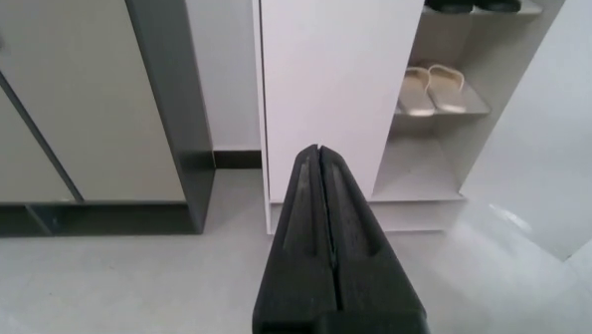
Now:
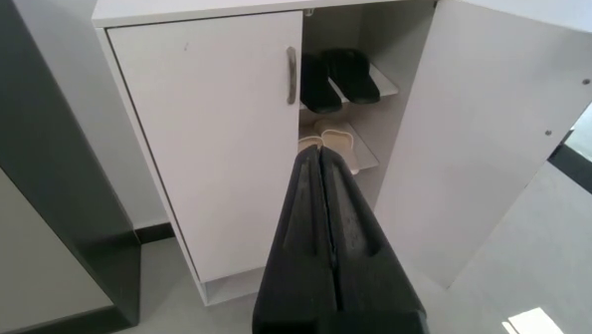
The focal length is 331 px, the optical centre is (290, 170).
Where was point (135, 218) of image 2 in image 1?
[217, 142]
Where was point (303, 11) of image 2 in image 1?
out of view
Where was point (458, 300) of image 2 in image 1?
[554, 299]
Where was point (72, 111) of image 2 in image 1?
[187, 3]
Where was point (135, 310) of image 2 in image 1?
[202, 220]
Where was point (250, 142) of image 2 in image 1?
[366, 24]
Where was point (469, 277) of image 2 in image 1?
[572, 278]
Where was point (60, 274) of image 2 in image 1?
[149, 146]
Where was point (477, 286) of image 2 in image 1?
[582, 290]
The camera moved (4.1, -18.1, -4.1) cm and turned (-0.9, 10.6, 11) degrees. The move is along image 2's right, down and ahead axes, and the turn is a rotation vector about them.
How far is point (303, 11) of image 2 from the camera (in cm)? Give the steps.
In image 1: out of view, so can't triangulate
Estimated depth ~ 41.2 cm
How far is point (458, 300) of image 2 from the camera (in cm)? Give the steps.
In image 1: (554, 299)
Lens distortion: small
Without the rotation = (554, 299) rotated by (0.9, -10.6, -11) degrees = (481, 237)
Disparity in y = 237 - 300 = -63 px
Pixels from centre = 237 - 170 = 67 px
Depth = (focal length * move down - pixels from centre * move ahead) / disparity = (331 * (-18.1) - 67 * (-4.1)) / (-63) = (-5991.1 - (-274.7)) / (-63) = -5716.4 / (-63) = 90.7 cm
